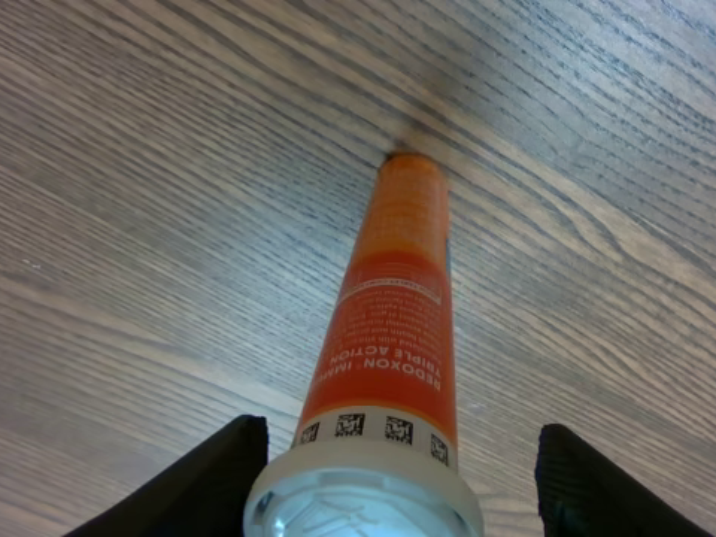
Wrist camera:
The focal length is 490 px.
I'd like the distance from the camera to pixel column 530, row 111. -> Approximately 16.1 centimetres
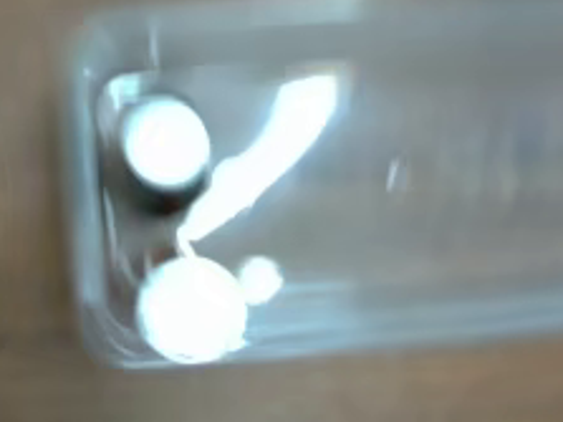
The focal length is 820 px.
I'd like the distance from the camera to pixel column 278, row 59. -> Approximately 41.4 centimetres
